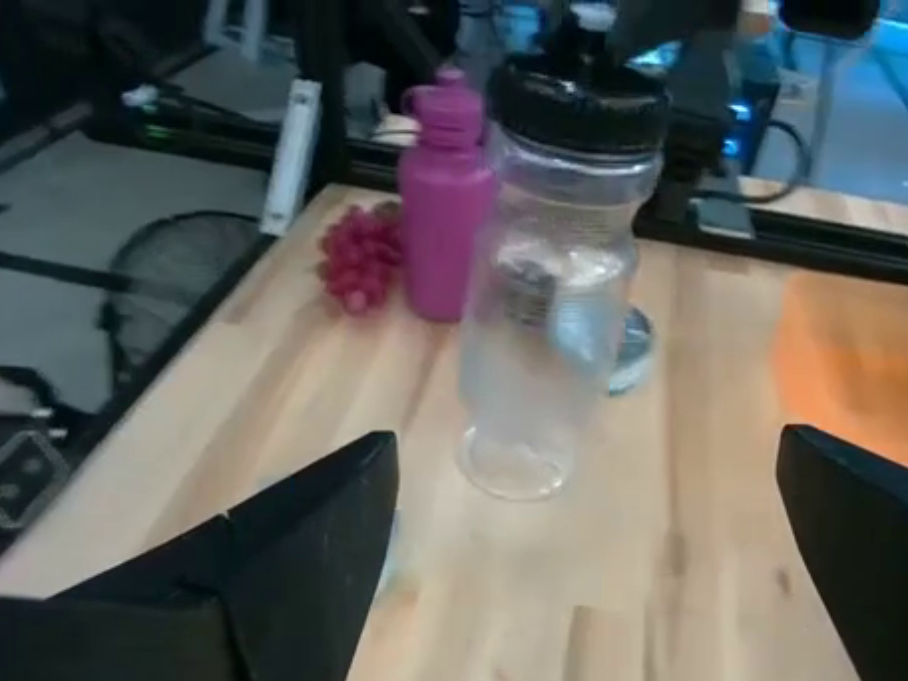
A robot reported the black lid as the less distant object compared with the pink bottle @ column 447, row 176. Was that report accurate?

Yes

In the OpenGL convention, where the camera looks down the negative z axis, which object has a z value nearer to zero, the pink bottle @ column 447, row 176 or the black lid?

The black lid

